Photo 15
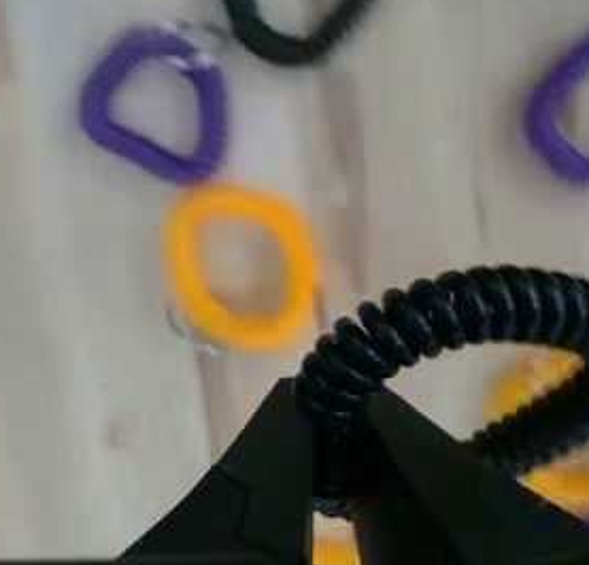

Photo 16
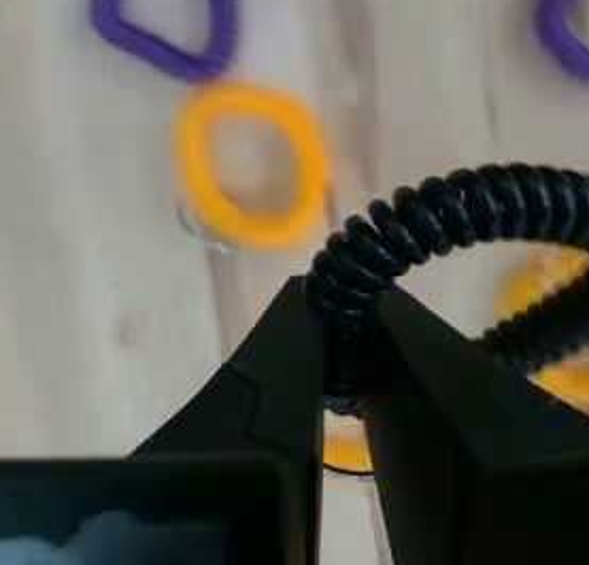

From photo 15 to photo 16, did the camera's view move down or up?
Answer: down
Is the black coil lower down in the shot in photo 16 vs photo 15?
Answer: no
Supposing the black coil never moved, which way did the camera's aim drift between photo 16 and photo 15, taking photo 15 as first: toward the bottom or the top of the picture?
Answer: the bottom
